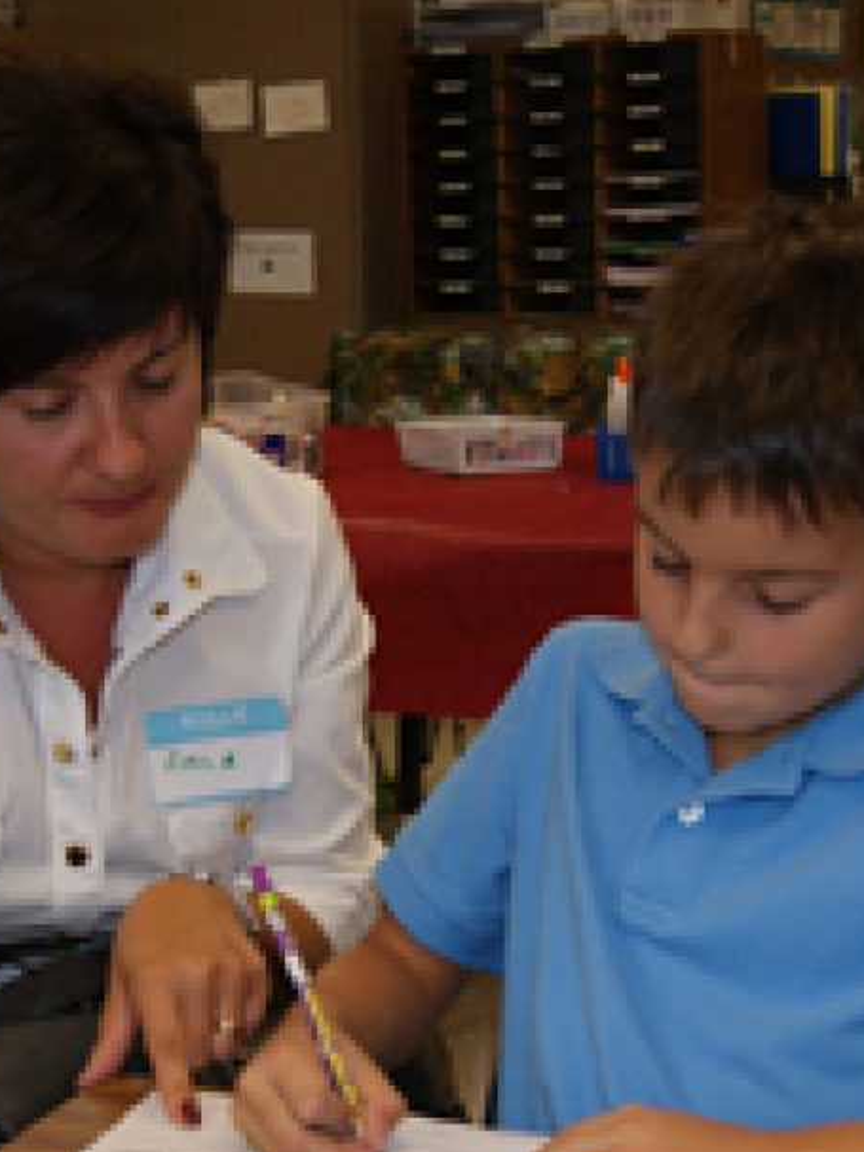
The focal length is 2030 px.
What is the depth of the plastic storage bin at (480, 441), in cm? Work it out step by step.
Endpoints: (397, 445), (563, 445)
Actual span ≈ 26.8 cm
Span in pixels = 563 - 397 = 166 px
Distance from the camera = focal length * actual span / span in pixels = 2030 * 26.8 / 166 = 327.7 cm
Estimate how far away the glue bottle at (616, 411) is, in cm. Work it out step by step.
Endpoints: (618, 356), (618, 483)
Actual span ≈ 19.2 cm
Span in pixels = 483 - 356 = 127 px
Distance from the camera = focal length * actual span / span in pixels = 2030 * 19.2 / 127 = 306.9 cm
